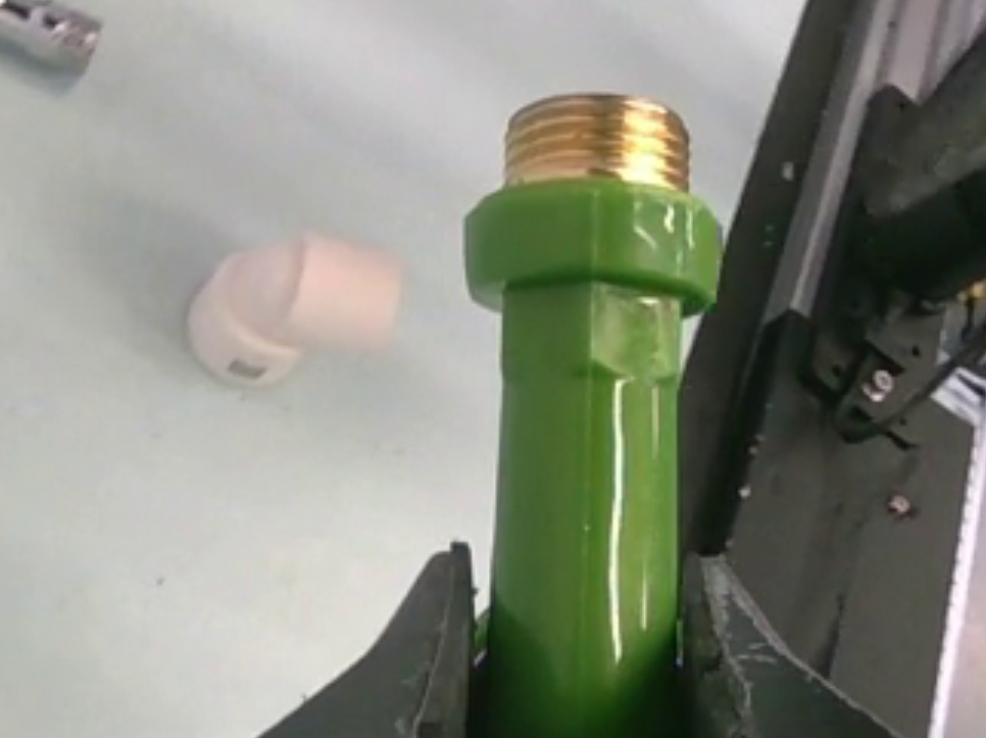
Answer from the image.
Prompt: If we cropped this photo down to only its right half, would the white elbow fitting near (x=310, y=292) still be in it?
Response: No

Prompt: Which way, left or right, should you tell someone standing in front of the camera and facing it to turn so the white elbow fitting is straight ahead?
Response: Right

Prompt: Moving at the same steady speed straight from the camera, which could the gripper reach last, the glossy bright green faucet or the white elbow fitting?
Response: The white elbow fitting

